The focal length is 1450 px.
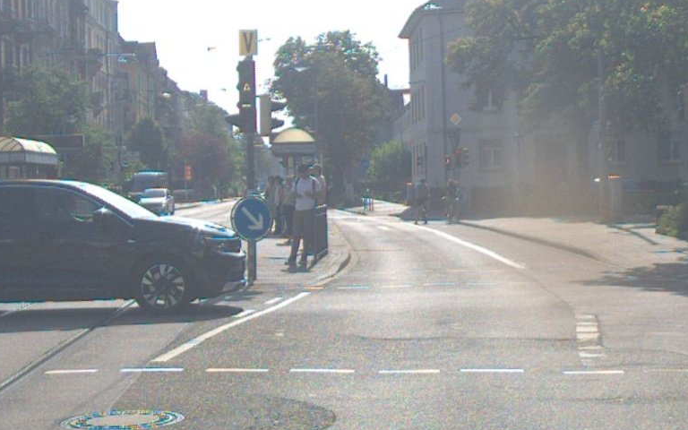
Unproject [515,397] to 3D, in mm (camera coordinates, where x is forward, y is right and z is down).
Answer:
(10262, 1216, 1231)

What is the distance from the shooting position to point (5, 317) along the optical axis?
17325 millimetres

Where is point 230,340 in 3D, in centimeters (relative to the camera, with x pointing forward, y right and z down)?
(1404, -109, 116)

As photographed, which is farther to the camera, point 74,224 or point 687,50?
point 687,50

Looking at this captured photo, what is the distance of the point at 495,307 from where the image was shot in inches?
687

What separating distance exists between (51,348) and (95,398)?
3.66 meters

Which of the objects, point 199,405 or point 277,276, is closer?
point 199,405

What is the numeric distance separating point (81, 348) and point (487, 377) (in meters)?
4.31

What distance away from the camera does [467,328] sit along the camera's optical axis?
48.9 feet

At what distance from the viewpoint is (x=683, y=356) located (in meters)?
12.5

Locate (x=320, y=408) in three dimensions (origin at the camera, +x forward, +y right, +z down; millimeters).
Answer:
(9839, -159, 1243)

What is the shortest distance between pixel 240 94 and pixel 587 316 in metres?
8.21

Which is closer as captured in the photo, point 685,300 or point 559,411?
point 559,411

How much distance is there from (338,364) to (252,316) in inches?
179

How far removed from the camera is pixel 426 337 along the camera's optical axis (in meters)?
14.4

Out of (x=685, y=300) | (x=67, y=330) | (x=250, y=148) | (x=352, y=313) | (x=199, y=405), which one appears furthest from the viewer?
(x=250, y=148)

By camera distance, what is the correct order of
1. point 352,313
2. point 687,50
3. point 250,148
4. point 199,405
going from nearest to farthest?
point 199,405 < point 352,313 < point 250,148 < point 687,50

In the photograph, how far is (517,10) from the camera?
76.2 m

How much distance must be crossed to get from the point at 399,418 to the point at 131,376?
2922 mm

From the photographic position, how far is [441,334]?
14.4 metres

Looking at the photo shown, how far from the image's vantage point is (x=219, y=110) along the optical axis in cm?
2249

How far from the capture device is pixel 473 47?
233 ft

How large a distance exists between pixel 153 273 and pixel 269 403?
7280mm
